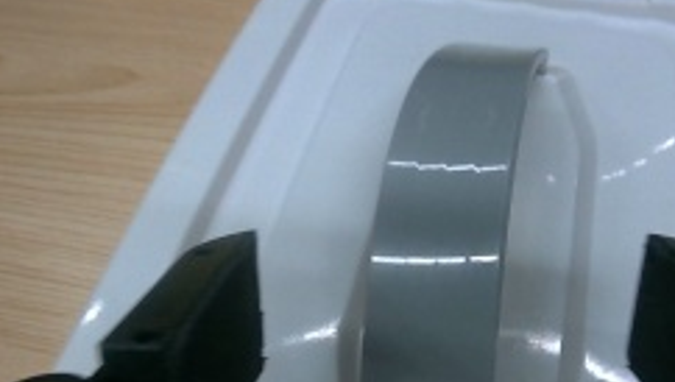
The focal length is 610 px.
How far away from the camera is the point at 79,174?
18.2 cm

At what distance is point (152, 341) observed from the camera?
69 millimetres

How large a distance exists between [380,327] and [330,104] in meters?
0.10

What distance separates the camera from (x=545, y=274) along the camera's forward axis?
0.15 m

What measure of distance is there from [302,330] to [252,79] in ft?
0.28

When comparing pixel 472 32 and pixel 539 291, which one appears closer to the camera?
pixel 539 291

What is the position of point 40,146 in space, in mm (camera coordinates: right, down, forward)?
(-88, -13, 190)

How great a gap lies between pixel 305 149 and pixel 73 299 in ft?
0.24

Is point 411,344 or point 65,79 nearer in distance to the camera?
point 411,344

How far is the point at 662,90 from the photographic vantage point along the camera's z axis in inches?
7.21

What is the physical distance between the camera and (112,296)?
15.1cm

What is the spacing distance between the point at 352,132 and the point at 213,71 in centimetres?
5.4

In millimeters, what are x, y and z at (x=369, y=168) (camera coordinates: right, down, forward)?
(10, -6, 175)

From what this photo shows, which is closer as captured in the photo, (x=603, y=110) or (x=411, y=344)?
(x=411, y=344)

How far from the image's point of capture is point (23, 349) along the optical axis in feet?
0.49

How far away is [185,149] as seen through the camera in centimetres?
17.9

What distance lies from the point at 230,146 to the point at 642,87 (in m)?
0.13

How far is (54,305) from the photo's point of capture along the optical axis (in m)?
0.16

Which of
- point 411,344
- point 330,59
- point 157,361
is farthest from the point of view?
point 330,59

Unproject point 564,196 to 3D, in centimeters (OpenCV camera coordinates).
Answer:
(6.3, 0.2, 16.3)

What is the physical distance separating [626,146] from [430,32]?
0.07m

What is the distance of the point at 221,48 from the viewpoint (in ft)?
0.69

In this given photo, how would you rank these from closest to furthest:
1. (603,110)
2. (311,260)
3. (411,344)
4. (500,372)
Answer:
(411,344), (500,372), (311,260), (603,110)
